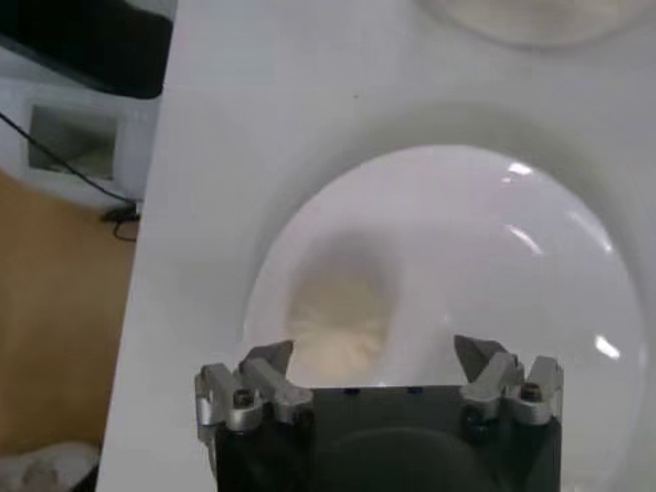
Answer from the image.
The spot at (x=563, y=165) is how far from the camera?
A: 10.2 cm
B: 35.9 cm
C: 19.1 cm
B

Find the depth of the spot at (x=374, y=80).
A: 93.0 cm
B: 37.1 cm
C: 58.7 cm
B

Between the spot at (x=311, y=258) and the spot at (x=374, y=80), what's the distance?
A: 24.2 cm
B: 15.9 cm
B

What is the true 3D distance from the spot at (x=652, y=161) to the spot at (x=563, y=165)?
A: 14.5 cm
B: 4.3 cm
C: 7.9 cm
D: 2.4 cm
C

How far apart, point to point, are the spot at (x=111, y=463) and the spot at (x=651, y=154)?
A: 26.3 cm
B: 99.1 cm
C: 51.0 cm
C

